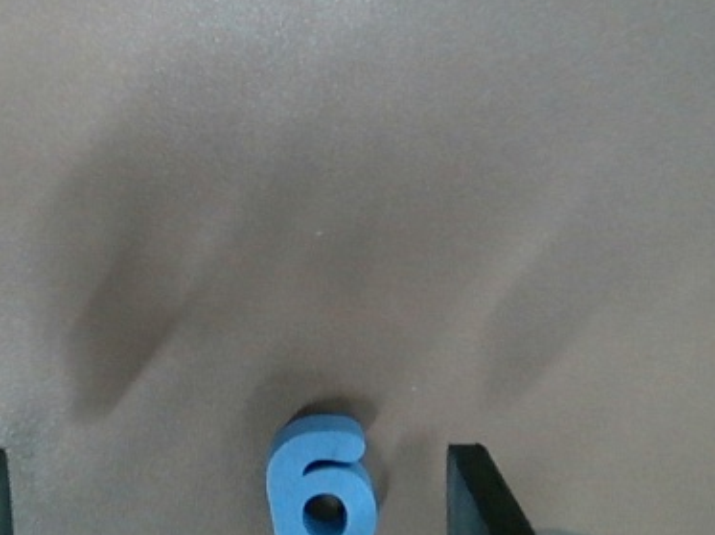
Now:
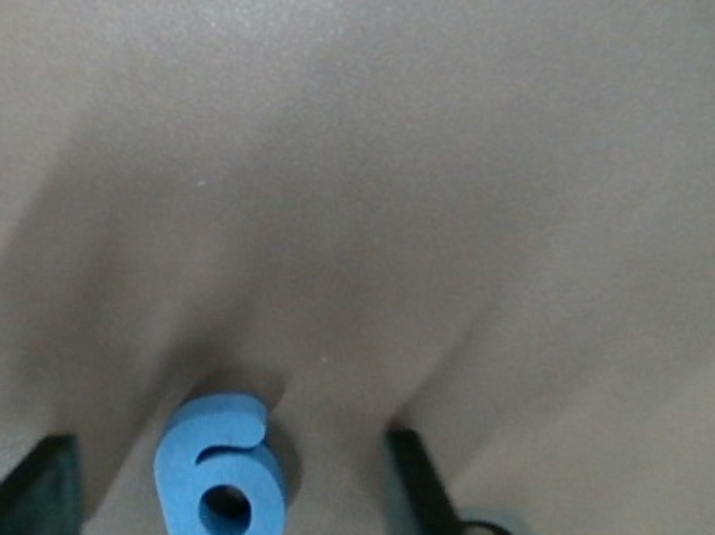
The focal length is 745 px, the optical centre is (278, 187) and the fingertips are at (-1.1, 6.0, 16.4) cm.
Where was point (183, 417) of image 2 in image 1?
[293, 433]
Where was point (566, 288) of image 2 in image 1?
[627, 333]
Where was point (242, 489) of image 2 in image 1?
[340, 498]
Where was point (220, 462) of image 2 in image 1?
[323, 474]
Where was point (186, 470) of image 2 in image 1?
[294, 480]
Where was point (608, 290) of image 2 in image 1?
[665, 337]
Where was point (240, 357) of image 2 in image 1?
[339, 382]
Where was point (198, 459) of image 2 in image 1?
[305, 470]
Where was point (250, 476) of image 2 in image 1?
[348, 487]
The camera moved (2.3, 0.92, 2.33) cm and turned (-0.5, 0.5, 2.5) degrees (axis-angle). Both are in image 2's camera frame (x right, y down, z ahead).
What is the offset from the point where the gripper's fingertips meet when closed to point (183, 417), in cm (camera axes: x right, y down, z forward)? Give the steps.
Match in image 1: (293, 433)
Lens distortion: small
Corrected for the turn = (293, 433) rotated by (0.5, -0.5, -2.5) degrees = (297, 425)
Shift in x = 297 − 183 = 114 px
Pixels from centre = 297 − 278 = 19 px
Depth = (focal length × move right − pixels from centre × move ahead) ÷ shift = (745 × 2.3 − 19 × 2.33) ÷ 114 = (1713.5 − 44.27) ÷ 114 = 1669.23 ÷ 114 = 14.6 cm
Right of the camera = (x − centre x) × depth ÷ focal length = (183 − 278) × 14.6 ÷ 745 = -1.9 cm
Down from the camera = (y − centre y) × depth ÷ focal length = (417 − 187) × 14.6 ÷ 745 = 4.5 cm
Offset = (right, down, depth) − fingertips = (-1.9, 4.5, 14.6) − (-1.1, 6.0, 16.4) = (-0.8, -1.5, -1.8) cm
Between the fingers? maybe
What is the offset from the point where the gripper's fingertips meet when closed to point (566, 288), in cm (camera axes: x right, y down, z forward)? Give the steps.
Match in image 1: (627, 333)
Lens distortion: small
Corrected for the turn = (627, 333) rotated by (0.5, -0.5, -2.5) degrees = (624, 311)
Shift in x = 624 − 566 = 58 px
Pixels from centre = 624 − 278 = 346 px
Depth = (focal length × move right − pixels from centre × move ahead) ÷ shift = (745 × 2.3 − 346 × 2.33) ÷ 58 = (1713.5 − 806.18) ÷ 58 = 907.32 ÷ 58 = 15.6 cm
Right of the camera = (x − centre x) × depth ÷ focal length = (566 − 278) × 15.6 ÷ 745 = 6.0 cm
Down from the camera = (y − centre y) × depth ÷ focal length = (288 − 187) × 15.6 ÷ 745 = 2.1 cm
Offset = (right, down, depth) − fingertips = (6.0, 2.1, 15.6) − (-1.1, 6.0, 16.4) = (7.1, -3.9, -0.8) cm
Between the fingers? no
